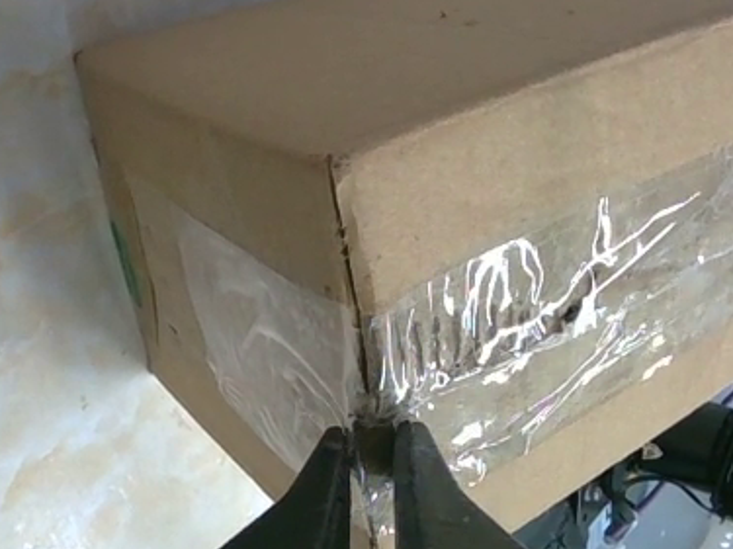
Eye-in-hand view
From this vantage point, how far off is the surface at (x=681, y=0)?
0.179 m
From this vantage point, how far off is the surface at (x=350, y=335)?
0.132 m
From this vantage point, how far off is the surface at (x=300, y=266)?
0.137 m
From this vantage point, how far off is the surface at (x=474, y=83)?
0.143 m
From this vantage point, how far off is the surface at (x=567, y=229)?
0.154 m
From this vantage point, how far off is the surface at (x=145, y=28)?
0.224 m
